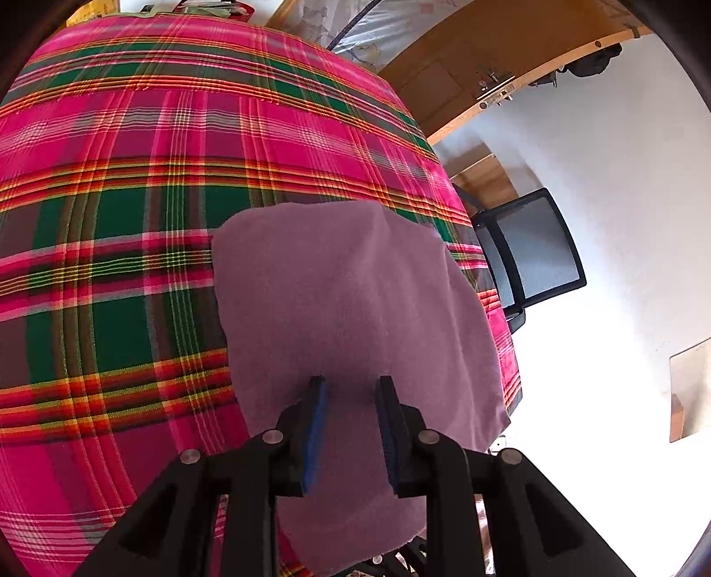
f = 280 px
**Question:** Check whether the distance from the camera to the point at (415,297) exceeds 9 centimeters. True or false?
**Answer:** True

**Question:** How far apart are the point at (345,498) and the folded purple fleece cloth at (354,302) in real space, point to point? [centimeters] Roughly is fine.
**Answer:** 11 centimeters

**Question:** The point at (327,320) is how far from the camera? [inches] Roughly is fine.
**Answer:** 5 inches

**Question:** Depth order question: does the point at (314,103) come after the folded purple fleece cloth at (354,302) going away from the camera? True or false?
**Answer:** True

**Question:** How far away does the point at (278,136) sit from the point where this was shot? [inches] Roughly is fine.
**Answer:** 9 inches

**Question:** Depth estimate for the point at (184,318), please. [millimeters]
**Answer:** 129 millimeters

